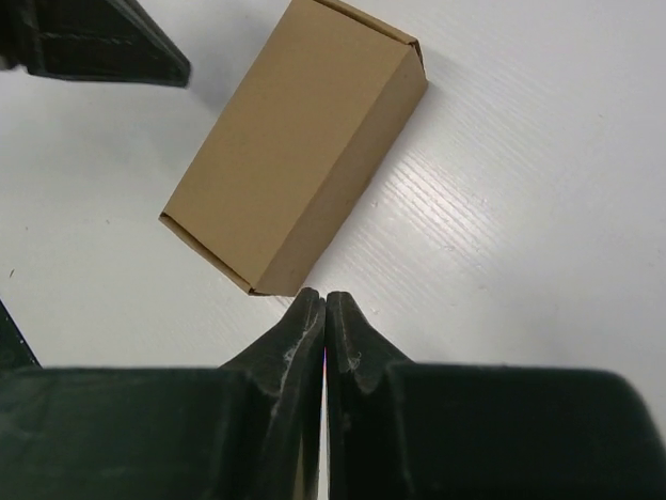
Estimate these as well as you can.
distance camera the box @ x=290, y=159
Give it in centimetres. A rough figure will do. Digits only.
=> 26
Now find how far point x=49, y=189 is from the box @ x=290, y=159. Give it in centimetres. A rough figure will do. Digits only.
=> 28
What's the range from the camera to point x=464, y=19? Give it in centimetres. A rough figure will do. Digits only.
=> 28
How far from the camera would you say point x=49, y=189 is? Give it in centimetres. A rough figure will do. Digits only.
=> 40
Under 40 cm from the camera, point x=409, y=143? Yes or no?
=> yes
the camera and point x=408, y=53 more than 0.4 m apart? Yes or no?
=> no
